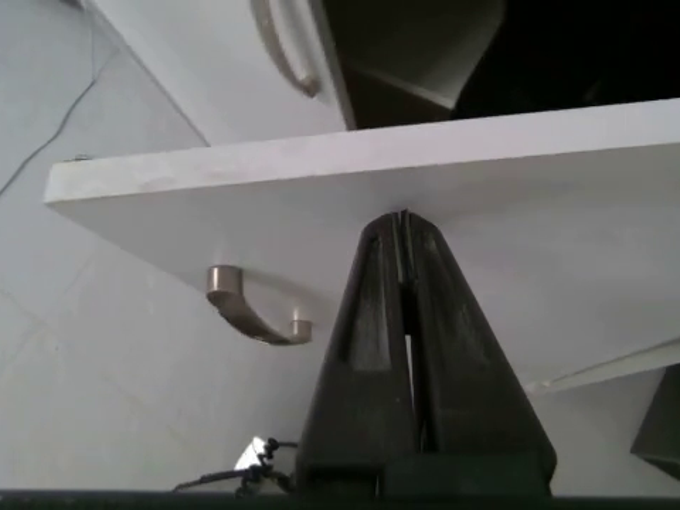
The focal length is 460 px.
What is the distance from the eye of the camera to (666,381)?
2.457 feet

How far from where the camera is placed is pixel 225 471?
2.968ft

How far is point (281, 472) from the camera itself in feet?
2.868

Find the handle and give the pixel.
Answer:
[244, 319]

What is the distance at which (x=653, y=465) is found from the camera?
0.706m

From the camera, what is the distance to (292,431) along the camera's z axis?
0.895 metres
